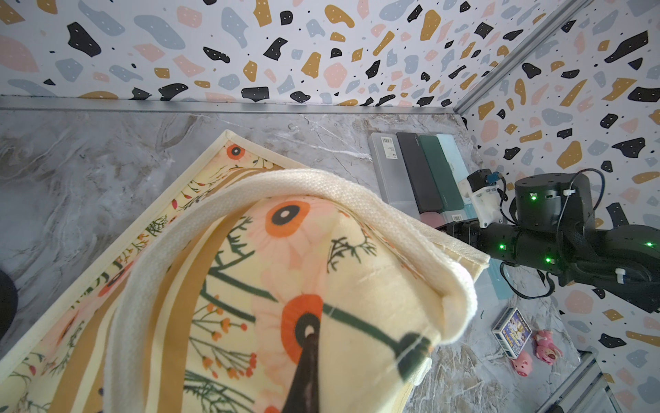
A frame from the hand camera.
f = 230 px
The spot at (538, 13) lies at roughly 21 inches from the camera.
The camera is separated from the spot at (110, 67) by 14 inches.
Along the camera's viewing axis, the spot at (341, 32) is 17 inches out.
Checking the spot at (223, 131) against the spot at (297, 387), the one with less depth is the spot at (297, 387).
